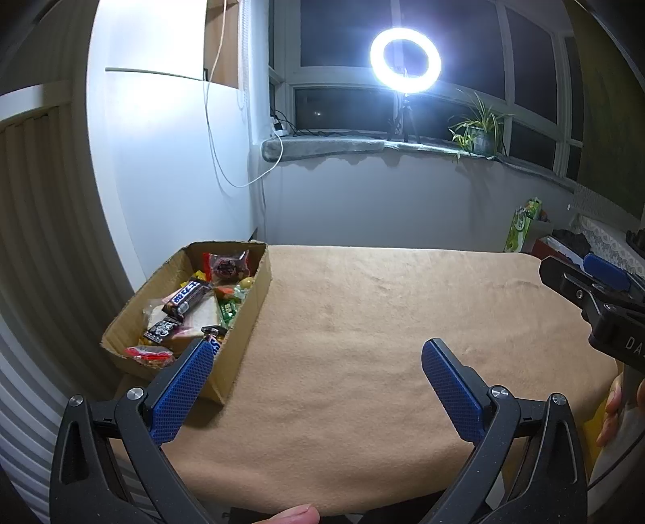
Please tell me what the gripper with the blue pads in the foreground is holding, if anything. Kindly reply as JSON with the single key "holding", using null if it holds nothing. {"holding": null}
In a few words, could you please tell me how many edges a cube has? Twelve edges
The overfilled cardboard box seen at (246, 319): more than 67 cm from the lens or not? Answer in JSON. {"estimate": false}
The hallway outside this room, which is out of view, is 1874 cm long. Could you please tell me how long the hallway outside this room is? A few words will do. 1874 cm
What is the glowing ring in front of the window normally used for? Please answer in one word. Lighting
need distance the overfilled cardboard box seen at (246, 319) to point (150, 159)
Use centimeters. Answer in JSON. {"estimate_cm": 30.4}
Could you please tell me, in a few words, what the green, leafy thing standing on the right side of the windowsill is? A potted plant
